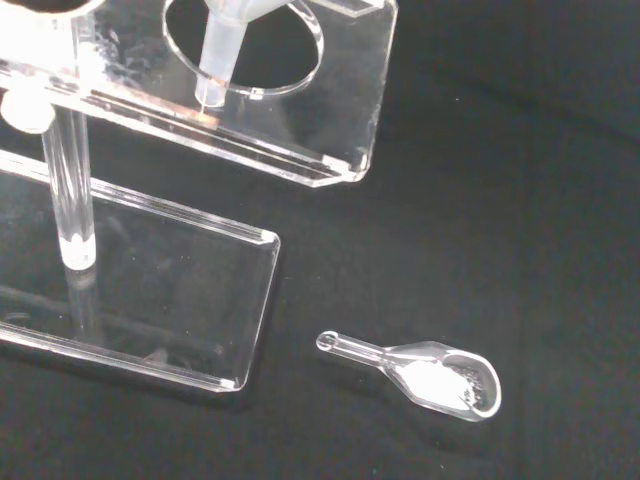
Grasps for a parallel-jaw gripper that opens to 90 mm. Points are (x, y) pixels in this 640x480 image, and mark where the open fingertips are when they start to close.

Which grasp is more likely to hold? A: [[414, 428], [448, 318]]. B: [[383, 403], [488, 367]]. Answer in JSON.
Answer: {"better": "A", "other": "slips"}

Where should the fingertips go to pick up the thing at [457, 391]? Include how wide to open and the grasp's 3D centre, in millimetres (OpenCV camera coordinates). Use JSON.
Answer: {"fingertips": [[421, 407], [440, 335]], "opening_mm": 45, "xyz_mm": [61, 73, 344]}

